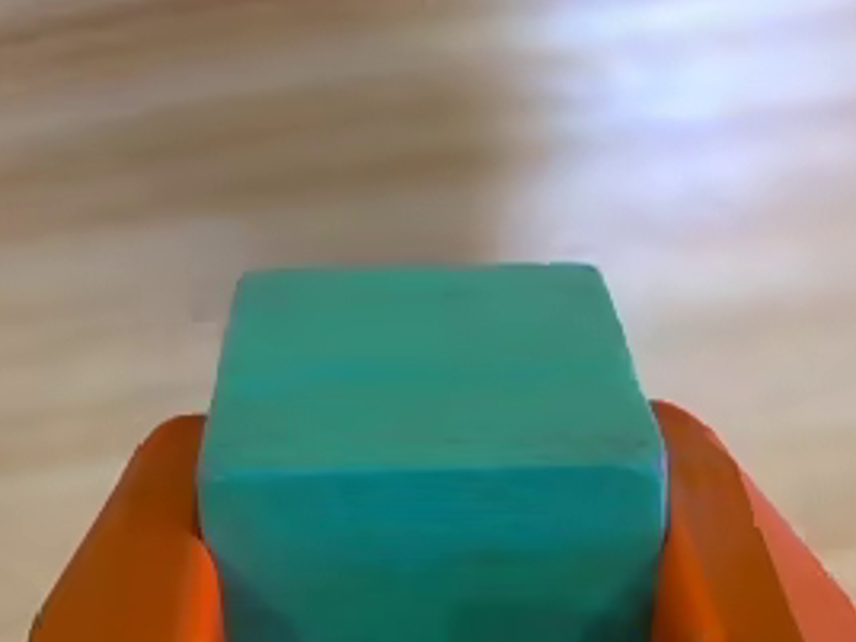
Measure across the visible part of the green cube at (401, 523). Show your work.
Real size ~ 4.0 cm
Endpoints: (206, 529), (666, 516)
Size in the image = sqrt((666 - 206)**2 + (529 - 516)**2) = 460 px
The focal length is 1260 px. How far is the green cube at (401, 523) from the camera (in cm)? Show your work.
Depth = focal length * real size / size in the image = 1260 * 4.0 / 460 = 11.0 cm
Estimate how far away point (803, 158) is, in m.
0.18
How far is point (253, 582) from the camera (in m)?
0.12
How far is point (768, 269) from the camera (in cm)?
18.7
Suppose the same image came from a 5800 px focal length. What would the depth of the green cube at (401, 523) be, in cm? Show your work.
Depth = focal length * real size / size in the image = 5800 * 4.0 / 460 = 50.4 cm
